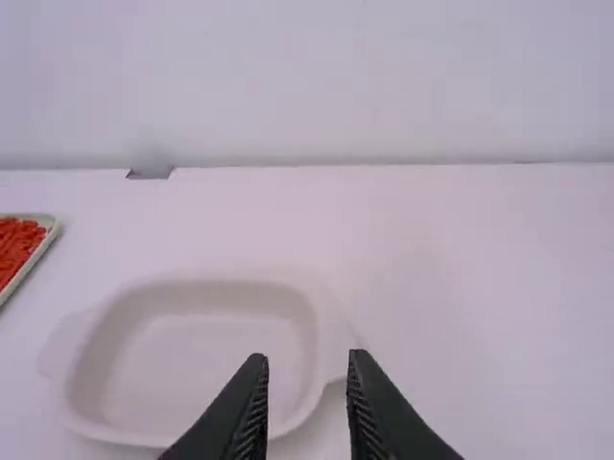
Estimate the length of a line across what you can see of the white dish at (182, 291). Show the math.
Physical size ≈ 22.5 cm
Edge pixels: (40, 373), (347, 349)
Apparent size = √((347 − 40)² + (373 − 349)²) = 308 px
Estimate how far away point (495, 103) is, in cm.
52.0
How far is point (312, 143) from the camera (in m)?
0.559
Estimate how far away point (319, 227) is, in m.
0.453
